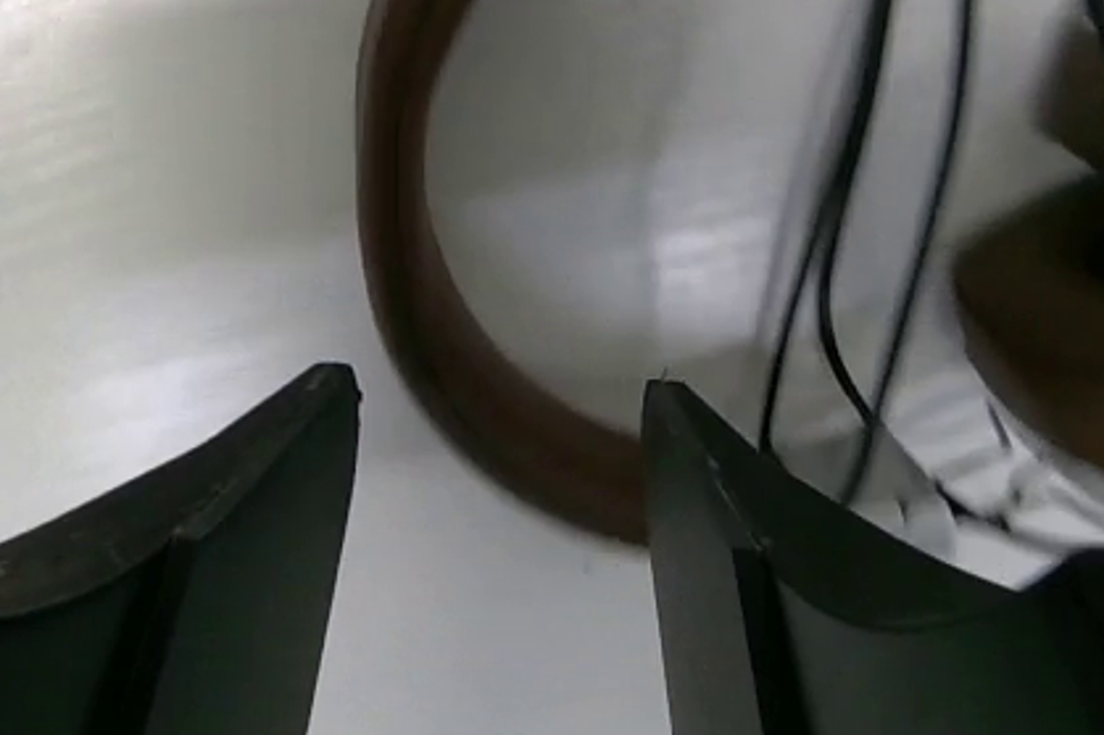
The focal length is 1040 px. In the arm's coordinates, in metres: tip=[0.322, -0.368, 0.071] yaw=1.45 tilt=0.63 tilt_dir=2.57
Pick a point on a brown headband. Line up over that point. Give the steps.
Brown headband: pixel (417, 164)
Where the gripper would land: (448, 326)
Gap right in the image: about -0.004 m
Gap up in the image: about 0.029 m
Image right, in the arm's axes = (cos(yaw), sin(yaw)) = (cos(1.45), sin(1.45)) = (0.121, 0.993)
Image up, in the arm's axes = (-sin(yaw), cos(yaw)) = (-0.993, 0.121)
Move = gap right * image right + gap up * image up = -0.004 * (0.121, 0.993) + 0.029 * (-0.993, 0.121) = (-0.029, 0.000) m
Goal = tip + move = (0.322, -0.368) + (-0.029, 0.000) = (0.293, -0.368) m
Distance to move = sqrt((-0.029)^2 + 0.000^2) = 0.029 m
Lined up already (within 0.02 m)? 0.029 >= 0.02, so no
